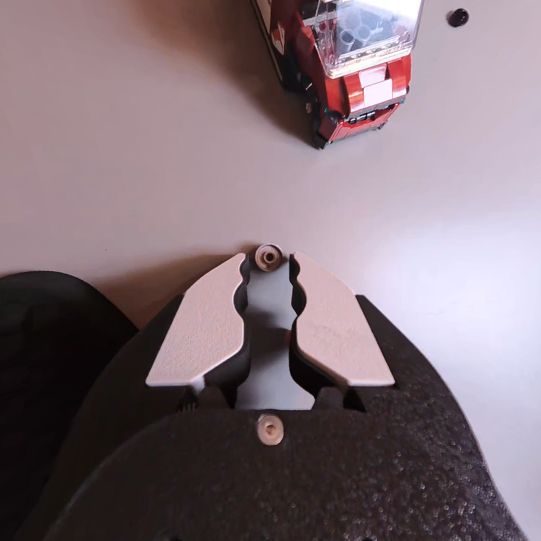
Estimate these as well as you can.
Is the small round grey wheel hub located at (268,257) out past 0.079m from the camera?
Yes
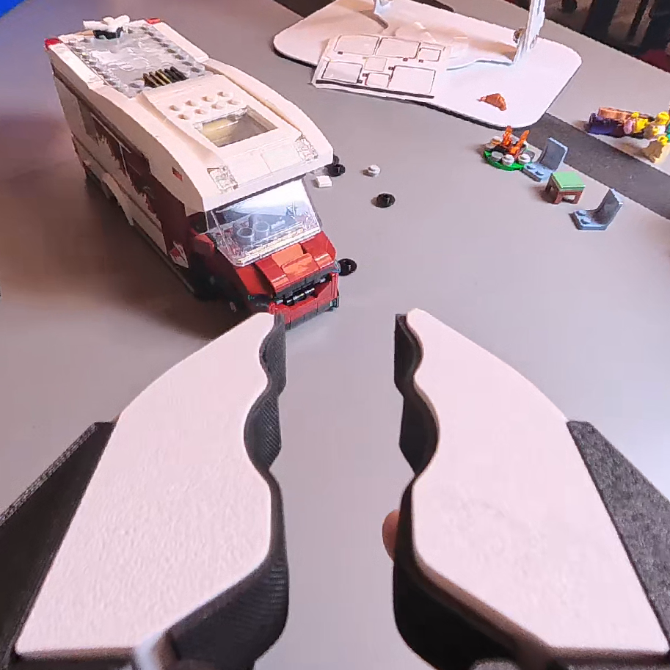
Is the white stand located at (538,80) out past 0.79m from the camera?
No
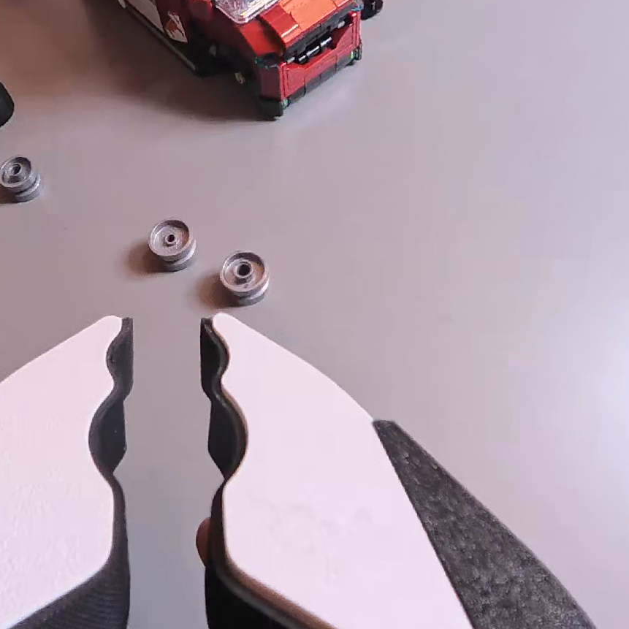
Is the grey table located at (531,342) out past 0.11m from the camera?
Yes
